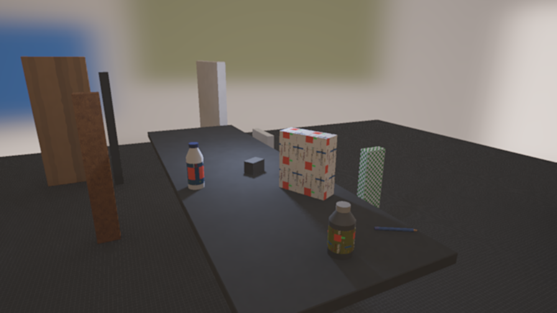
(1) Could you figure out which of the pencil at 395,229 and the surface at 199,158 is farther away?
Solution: surface at 199,158
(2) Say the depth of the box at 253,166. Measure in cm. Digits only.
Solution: 118.7
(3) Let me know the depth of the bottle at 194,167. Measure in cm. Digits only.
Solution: 104.1
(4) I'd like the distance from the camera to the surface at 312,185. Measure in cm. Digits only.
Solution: 100.2
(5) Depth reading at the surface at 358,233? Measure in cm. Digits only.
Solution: 80.4
